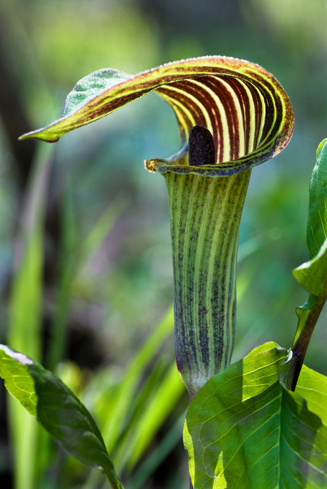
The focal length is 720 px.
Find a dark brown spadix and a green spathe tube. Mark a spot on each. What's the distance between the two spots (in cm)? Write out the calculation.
Dark brown spadix: pixel (200, 147), depth ≈ 19.0 cm
Green spathe tube: pixel (203, 265), depth ≈ 17.8 cm
Offset across the image ≈ 3.1 cm
Depth offset = 19.0 - 17.8 = 1.2 cm
Straight-line distance = sqrt(offset across the image^2 + depth offset^2) = sqrt(3.1^2 + 1.2^2) = 3.3 cm
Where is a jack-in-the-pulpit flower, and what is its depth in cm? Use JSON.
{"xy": [199, 182], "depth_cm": 17.6}
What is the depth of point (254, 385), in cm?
16.4
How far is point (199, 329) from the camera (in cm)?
17.8
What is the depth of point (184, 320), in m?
0.179
